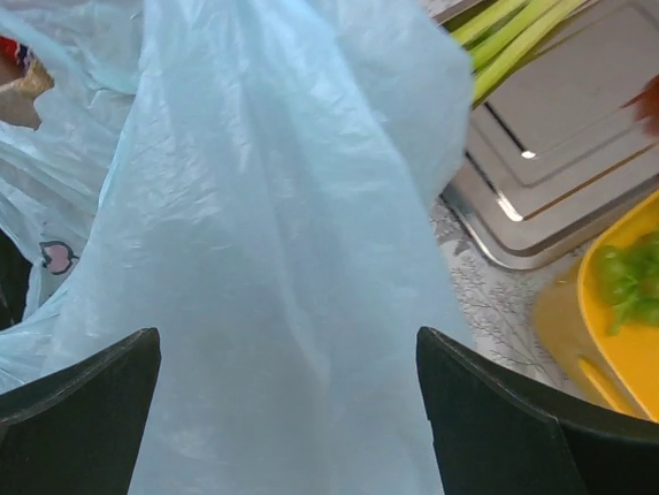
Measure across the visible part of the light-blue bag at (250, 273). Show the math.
Actual size ≈ 15.5 cm
Opposite edges: (72, 272), (446, 275)
Size in the image = √((446 − 72)² + (275 − 272)²) = 374 px
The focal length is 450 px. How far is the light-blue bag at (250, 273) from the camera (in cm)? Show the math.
Distance = focal length × actual size / size in the image = 450 × 15.5 / 374 = 18.6 cm
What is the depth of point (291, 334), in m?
0.190
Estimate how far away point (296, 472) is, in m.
0.216
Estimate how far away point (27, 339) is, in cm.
18.0
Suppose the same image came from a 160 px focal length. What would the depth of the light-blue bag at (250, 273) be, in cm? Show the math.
Distance = focal length × actual size / size in the image = 160 × 15.5 / 374 = 6.6 cm
